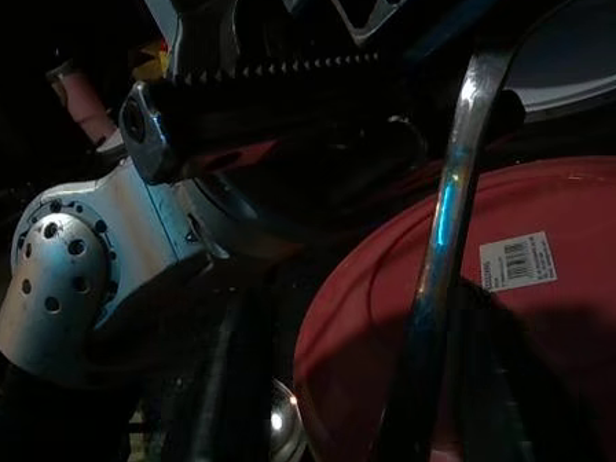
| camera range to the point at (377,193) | 119 mm |
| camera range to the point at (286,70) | 88 mm |
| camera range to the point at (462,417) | 88 mm |
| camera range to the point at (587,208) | 252 mm |
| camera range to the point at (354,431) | 216 mm |
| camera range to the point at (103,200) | 181 mm |
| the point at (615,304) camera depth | 201 mm |
